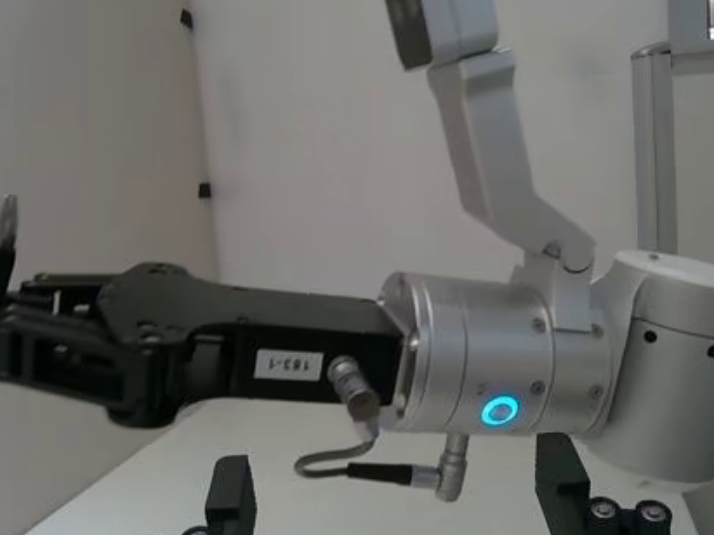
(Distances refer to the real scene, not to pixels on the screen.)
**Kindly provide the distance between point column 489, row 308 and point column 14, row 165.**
About 45.8 cm

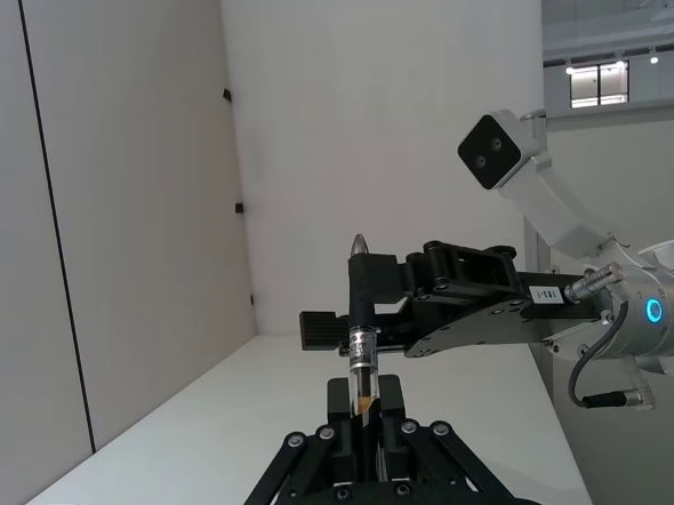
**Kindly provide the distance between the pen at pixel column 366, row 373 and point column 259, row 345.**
About 72.3 cm

